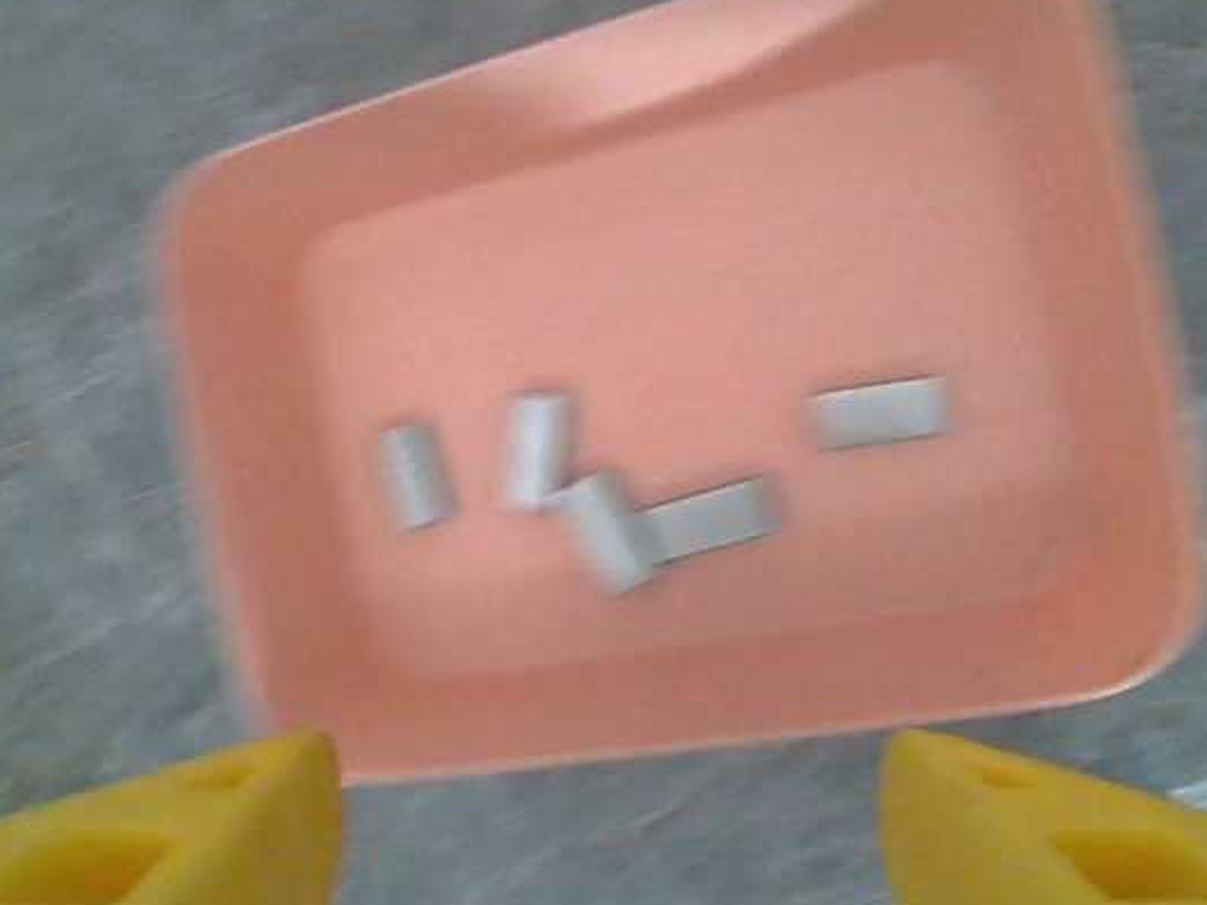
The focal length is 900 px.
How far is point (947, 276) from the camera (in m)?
0.187
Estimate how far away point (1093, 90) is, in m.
0.141
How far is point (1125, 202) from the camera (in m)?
0.140
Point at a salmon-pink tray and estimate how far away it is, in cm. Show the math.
Pixel: (1056, 170)
Edges: (605, 25), (753, 738)
Span in the image = √((753 − 605)² + (738 − 25)²) = 728 px
Actual span ≈ 13.1 cm
Depth = focal length × actual span / span in the image = 900 × 13.1 / 728 = 16.2 cm
